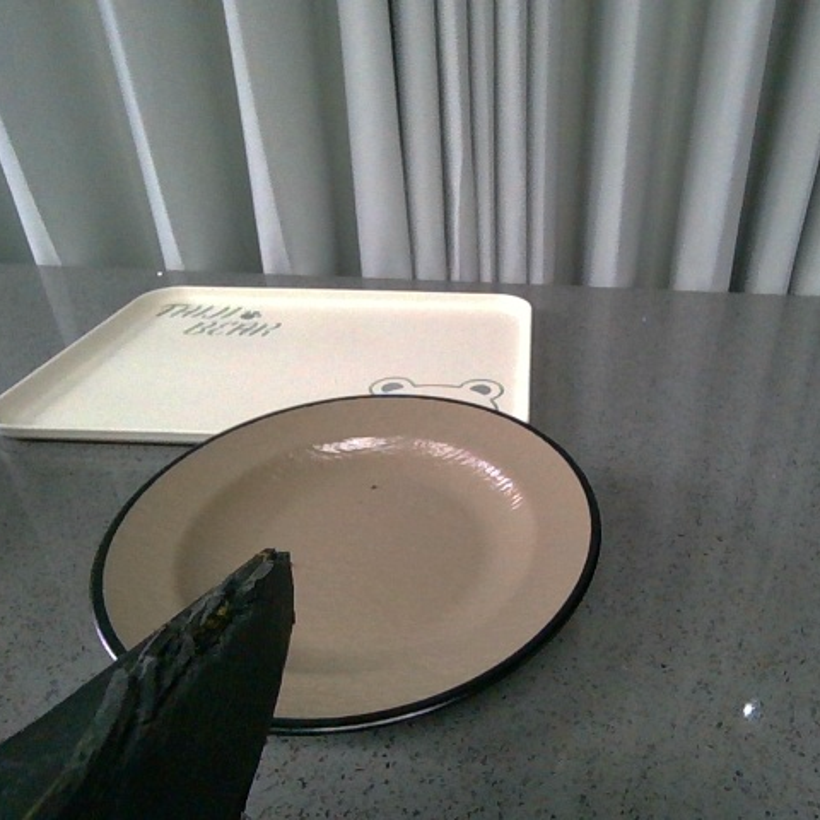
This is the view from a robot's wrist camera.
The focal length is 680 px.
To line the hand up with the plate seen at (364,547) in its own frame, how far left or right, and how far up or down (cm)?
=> You'd move 7.4cm to the left and 15.1cm down.
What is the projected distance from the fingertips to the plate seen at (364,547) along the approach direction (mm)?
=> About 179mm, forward only.
